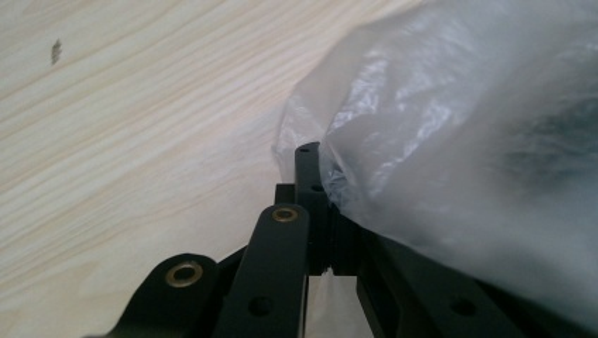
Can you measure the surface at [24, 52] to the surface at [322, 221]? 0.205 metres
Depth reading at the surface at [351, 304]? 0.127 metres
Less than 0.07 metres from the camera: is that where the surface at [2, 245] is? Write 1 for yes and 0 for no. 0
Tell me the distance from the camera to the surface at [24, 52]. 0.175 metres
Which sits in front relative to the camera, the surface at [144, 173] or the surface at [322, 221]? the surface at [322, 221]
